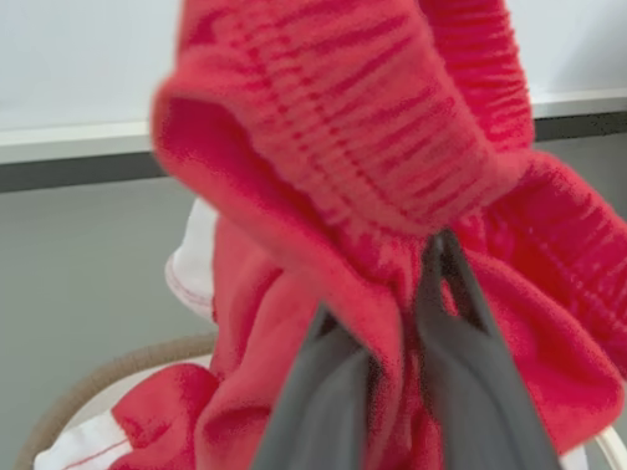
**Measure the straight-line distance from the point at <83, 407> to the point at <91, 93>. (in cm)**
28.4 centimeters

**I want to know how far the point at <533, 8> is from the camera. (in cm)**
52.6 centimeters

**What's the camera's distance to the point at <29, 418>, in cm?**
46.7 centimeters

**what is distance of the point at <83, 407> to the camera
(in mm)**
323 millimeters

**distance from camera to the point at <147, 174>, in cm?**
59.3 centimeters

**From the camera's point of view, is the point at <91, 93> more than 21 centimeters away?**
Yep

